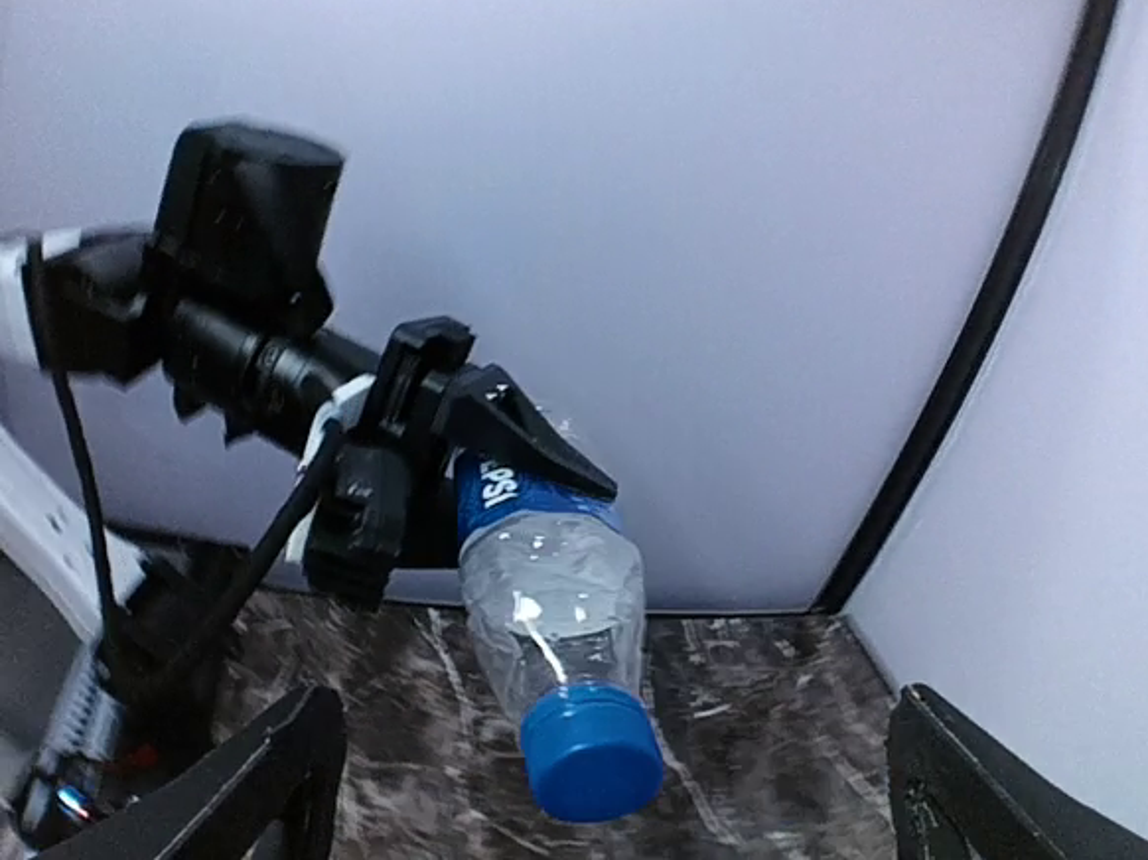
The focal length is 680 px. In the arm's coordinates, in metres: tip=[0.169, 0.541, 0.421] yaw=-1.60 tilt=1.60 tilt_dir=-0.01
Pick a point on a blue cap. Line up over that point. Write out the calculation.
Blue cap: at (588, 742)
Where the gripper would land: below the picture
Error right in the picture: about 0.004 m
Error up in the picture: about 0.023 m
Picture right, in the arm's axes = (cos(yaw), sin(yaw)) = (cos(-1.60), sin(-1.60)) = (-0.029, -1.000)
Picture up, in the arm's axes = (-sin(yaw), cos(yaw)) = (1.000, -0.029)
Move = error right * picture right + error up * picture up = 0.004 * (-0.029, -1.000) + 0.023 * (1.000, -0.029) = (0.023, -0.005) m
Target = tip + move = (0.169, 0.541) + (0.023, -0.005) = (0.192, 0.536) m
Distance to move = sqrt(0.023^2 + (-0.005)^2) = 0.024 m
Already lined up (within 0.02 m)? 0.024 >= 0.02, so no
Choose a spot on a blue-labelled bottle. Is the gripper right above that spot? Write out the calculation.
Blue-labelled bottle: at (549, 569)
Where the gripper would land: below the picture
Error right in the picture: about -0.008 m
Error up in the picture: about 0.080 m
Picture right, in the arm's axes = (cos(yaw), sin(yaw)) = (cos(-1.60), sin(-1.60)) = (-0.029, -1.000)
Picture up, in the arm's axes = (-sin(yaw), cos(yaw)) = (1.000, -0.029)
Move = error right * picture right + error up * picture up = -0.008 * (-0.029, -1.000) + 0.080 * (1.000, -0.029) = (0.080, 0.006) m
Target = tip + move = (0.169, 0.541) + (0.080, 0.006) = (0.249, 0.547) m
Distance to move = sqrt(0.080^2 + 0.006^2) = 0.080 m
Lined up (within 0.02 m)? 0.080 >= 0.02, so no
